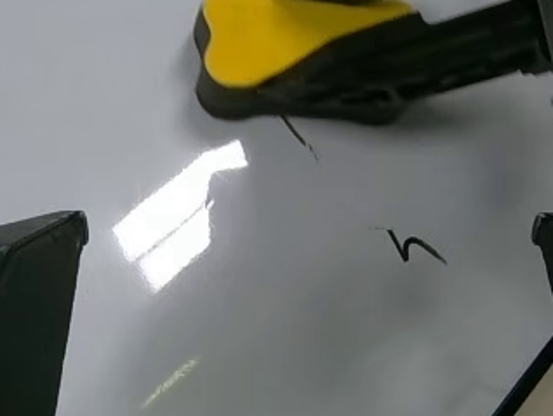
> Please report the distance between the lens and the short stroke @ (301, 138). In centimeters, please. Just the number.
19.8
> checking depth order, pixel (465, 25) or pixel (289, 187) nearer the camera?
pixel (465, 25)
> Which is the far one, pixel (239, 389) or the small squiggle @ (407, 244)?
small squiggle @ (407, 244)
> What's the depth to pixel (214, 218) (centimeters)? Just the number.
18.3
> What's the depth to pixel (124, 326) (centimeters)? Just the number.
16.6
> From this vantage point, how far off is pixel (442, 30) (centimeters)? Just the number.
16.5
